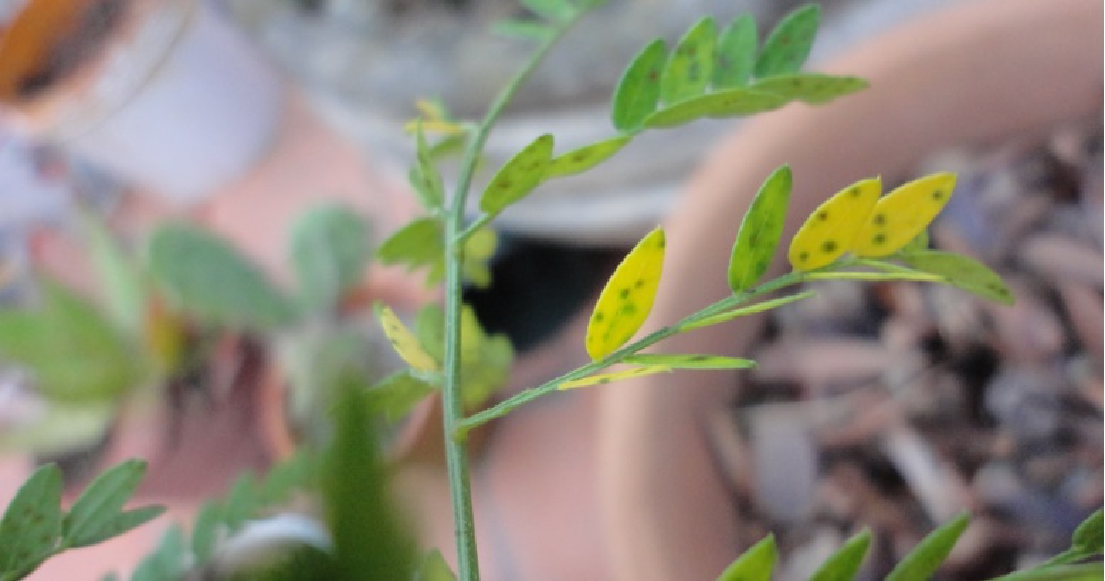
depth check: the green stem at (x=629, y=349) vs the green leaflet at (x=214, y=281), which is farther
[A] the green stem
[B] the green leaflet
B
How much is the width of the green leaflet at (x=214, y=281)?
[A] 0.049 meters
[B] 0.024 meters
B
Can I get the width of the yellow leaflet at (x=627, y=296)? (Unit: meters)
0.006 meters.
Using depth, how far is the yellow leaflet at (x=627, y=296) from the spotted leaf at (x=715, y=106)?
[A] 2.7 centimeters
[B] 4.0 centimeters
B
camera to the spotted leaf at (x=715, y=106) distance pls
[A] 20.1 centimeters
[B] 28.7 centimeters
A
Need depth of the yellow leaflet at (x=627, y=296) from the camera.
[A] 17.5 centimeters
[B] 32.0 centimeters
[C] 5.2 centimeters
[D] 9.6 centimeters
A
